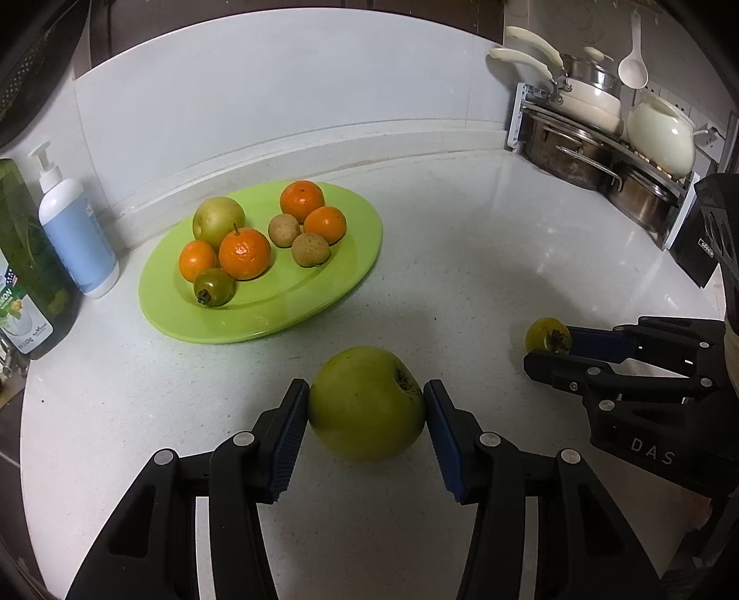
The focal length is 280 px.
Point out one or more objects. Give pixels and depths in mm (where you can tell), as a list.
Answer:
- lime green plate (342, 273): 196 mm
- large green apple (366, 408): 95 mm
- blue-white pump bottle (76, 230)
- pale apple (218, 221): 208 mm
- green tomato (213, 286): 175 mm

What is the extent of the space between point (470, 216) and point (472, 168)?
0.177m

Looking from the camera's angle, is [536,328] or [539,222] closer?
[536,328]

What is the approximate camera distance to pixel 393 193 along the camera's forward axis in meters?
0.313

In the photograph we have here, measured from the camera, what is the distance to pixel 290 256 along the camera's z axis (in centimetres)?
22.5

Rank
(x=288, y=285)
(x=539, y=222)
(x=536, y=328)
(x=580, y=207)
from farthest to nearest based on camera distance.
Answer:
(x=580, y=207) → (x=539, y=222) → (x=288, y=285) → (x=536, y=328)

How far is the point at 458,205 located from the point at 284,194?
7.54 inches

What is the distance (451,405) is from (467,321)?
0.104 metres

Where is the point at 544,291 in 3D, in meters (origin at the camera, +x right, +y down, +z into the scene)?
(0.151, -0.019, 0.206)

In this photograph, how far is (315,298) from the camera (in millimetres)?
178

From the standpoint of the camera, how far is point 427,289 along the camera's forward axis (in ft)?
0.678

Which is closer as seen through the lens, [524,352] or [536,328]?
[536,328]

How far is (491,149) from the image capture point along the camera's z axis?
0.484 metres

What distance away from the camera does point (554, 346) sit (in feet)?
0.442

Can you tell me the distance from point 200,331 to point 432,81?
476 millimetres

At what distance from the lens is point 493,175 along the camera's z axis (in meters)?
0.379

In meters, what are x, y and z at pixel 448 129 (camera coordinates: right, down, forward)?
(0.145, -0.327, 0.410)

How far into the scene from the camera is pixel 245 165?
29.4 cm
